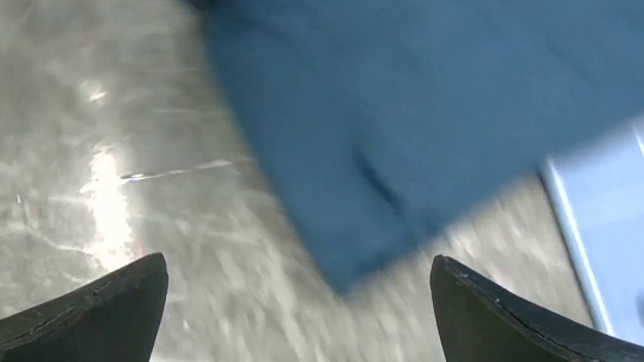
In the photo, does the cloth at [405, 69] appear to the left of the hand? no
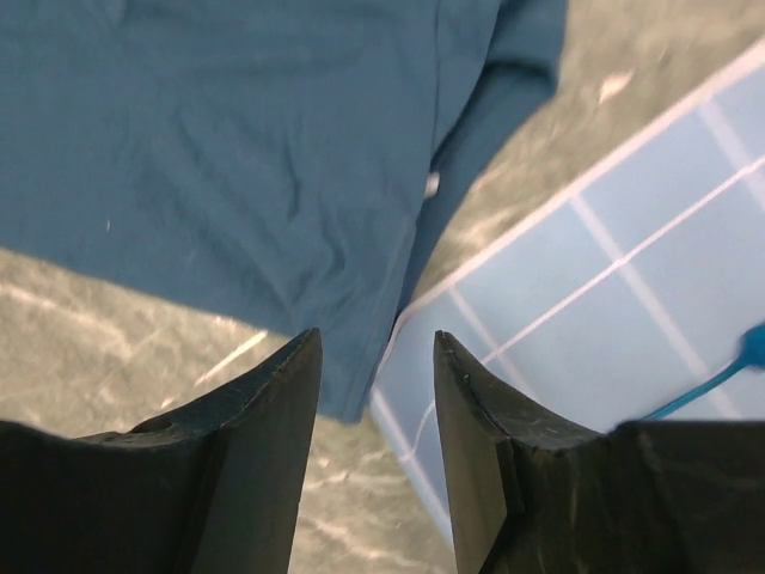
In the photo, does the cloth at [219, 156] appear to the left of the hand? yes
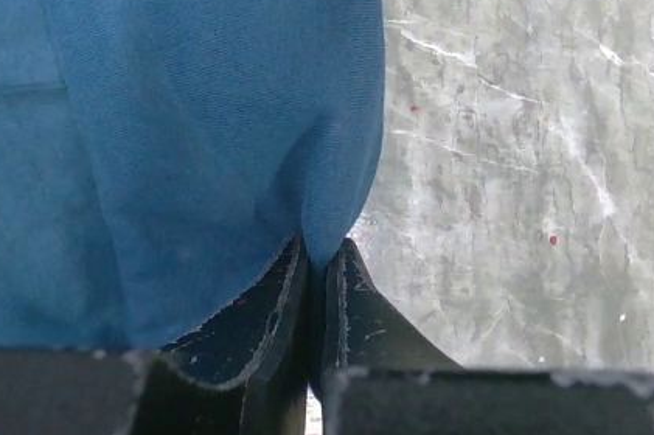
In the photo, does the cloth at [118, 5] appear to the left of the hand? yes
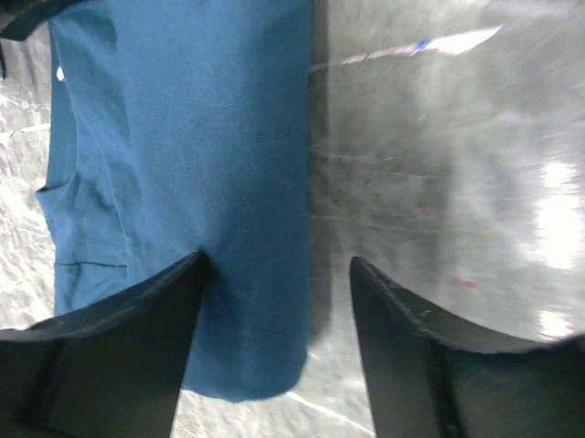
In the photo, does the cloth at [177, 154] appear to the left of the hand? yes
